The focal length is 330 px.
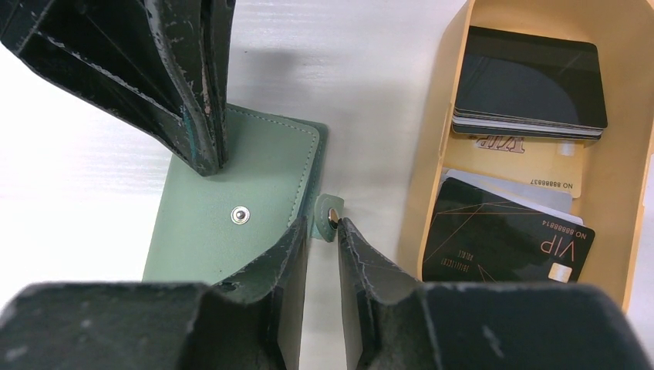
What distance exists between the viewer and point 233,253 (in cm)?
15.8

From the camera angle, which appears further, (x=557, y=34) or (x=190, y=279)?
(x=557, y=34)

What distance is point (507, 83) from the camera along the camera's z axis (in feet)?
0.591

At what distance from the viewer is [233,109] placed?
165 mm

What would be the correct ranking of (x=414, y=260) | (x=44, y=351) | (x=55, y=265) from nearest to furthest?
1. (x=44, y=351)
2. (x=414, y=260)
3. (x=55, y=265)

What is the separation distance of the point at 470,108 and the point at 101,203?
20.4 centimetres

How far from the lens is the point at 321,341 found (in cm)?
18.4

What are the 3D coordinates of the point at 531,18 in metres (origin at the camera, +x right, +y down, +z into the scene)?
(0.119, -0.096, 0.190)

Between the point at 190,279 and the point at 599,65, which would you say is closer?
the point at 190,279

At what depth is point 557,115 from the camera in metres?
0.179

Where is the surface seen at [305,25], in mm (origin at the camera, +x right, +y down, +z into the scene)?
(-11, -92, 191)

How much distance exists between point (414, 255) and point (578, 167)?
4.54 inches

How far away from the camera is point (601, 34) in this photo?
0.603 ft

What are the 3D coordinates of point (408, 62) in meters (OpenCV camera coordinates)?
(0.048, -0.072, 0.194)

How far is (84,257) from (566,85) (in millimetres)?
280

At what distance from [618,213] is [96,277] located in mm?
269

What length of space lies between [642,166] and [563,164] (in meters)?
0.034

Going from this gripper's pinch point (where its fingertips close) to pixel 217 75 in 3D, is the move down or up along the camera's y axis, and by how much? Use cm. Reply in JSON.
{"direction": "up", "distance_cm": 5.7}

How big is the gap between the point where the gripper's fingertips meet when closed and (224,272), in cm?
5.2

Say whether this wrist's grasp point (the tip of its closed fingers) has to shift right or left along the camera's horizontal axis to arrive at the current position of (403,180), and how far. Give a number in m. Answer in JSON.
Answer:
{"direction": "right", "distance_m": 0.046}

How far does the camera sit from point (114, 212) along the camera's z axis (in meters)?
0.179

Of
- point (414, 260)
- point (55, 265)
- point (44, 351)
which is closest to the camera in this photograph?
point (44, 351)

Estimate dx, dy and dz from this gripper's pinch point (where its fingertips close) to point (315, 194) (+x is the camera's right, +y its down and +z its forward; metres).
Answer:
(-0.004, -0.012, 0.034)

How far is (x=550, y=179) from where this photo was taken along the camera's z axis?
18.5 centimetres

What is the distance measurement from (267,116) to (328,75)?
0.157 ft

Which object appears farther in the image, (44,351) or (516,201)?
(516,201)

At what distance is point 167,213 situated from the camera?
16.2 centimetres
